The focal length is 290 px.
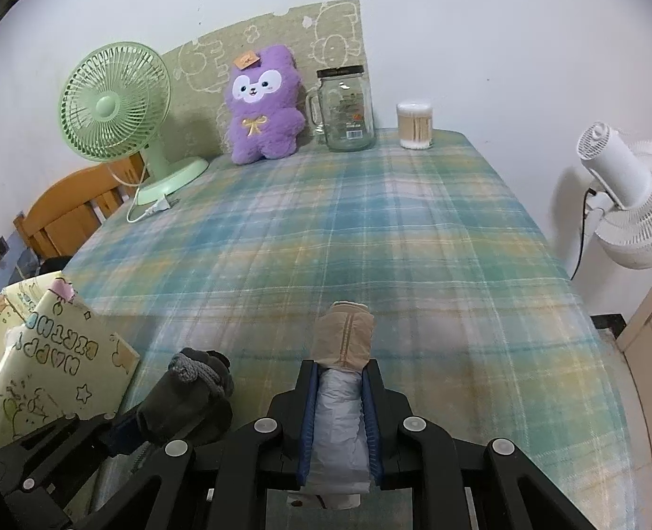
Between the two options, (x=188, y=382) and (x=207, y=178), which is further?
(x=207, y=178)

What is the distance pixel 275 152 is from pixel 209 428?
0.440 metres

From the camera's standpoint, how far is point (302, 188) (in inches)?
13.94

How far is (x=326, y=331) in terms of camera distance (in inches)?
4.83

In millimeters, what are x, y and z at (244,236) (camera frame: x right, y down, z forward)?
(-84, -30, 291)

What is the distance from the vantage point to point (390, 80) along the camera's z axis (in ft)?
1.472

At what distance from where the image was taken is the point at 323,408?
95 millimetres

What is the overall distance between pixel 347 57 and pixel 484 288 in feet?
1.548

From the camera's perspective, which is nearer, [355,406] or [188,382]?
[355,406]

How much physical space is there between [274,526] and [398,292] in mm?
166

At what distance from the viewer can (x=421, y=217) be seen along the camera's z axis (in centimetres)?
26.5

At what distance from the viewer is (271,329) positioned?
0.630 ft

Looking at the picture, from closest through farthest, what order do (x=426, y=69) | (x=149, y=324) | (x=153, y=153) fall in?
1. (x=149, y=324)
2. (x=426, y=69)
3. (x=153, y=153)

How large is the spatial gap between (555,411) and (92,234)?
1125 millimetres

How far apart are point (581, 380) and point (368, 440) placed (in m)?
0.148

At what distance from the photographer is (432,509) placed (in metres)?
0.041

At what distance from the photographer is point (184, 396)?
4.58 inches

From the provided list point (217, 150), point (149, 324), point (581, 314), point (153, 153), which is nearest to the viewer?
point (581, 314)

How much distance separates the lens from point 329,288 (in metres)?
0.212

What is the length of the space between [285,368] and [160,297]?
15.6 cm

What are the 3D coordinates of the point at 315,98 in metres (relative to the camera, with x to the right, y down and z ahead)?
(-0.022, -0.315, 0.484)

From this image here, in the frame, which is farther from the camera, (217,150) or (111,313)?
(217,150)

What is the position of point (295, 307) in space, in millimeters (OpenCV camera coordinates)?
(-22, 30, 203)
